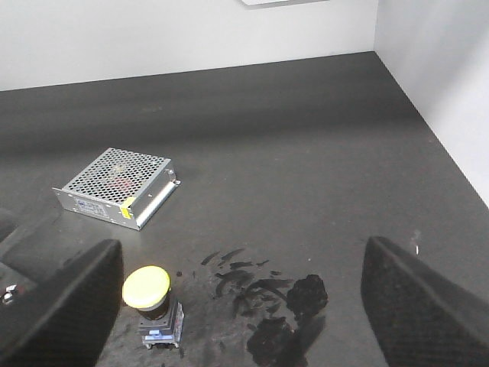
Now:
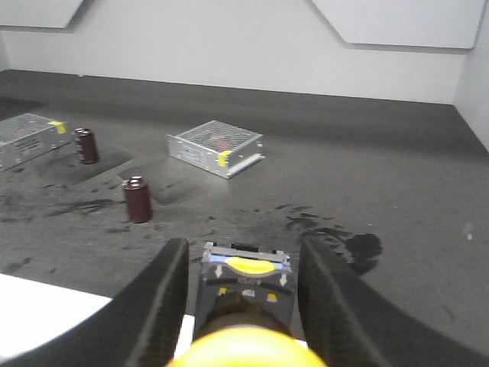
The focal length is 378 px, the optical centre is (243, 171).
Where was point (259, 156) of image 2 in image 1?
[174, 183]
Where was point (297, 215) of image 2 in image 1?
[227, 269]
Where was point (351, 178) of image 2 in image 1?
[281, 190]
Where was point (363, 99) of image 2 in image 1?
[280, 62]
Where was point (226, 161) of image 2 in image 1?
[130, 213]
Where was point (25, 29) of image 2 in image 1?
out of view
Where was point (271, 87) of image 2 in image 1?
[176, 68]
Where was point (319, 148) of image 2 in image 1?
[241, 151]
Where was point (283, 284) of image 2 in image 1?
moved
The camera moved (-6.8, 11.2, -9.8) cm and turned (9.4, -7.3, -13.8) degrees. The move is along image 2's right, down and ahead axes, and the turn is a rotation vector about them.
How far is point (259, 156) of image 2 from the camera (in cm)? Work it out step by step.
In image 1: (174, 183)
Lens distortion: small
Corrected for the turn = (174, 183) rotated by (-9.4, 7.3, 13.8) degrees = (214, 234)
Parallax in y = 234 - 156 = 78 px
Pixels from centre = 234 - 171 = 63 px
Depth = (focal length × move down - pixels from centre × move ahead) / parallax = (378 × 11.2 - 63 × (-9.8)) / 78 = (4233.6 - (-617.4)) / 78 = 4851 / 78 = 62.2 cm
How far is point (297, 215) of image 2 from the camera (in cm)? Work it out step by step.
In image 1: (227, 269)
Lens distortion: small
Corrected for the turn = (227, 269) rotated by (-9.4, 7.3, 13.8) degrees = (243, 337)
Parallax in y = 337 - 215 = 122 px
Pixels from centre = 337 - 171 = 166 px
Depth = (focal length × move down - pixels from centre × move ahead) / parallax = (378 × 11.2 - 166 × (-9.8)) / 122 = (4233.6 - (-1626.8)) / 122 = 5860.4 / 122 = 48.0 cm
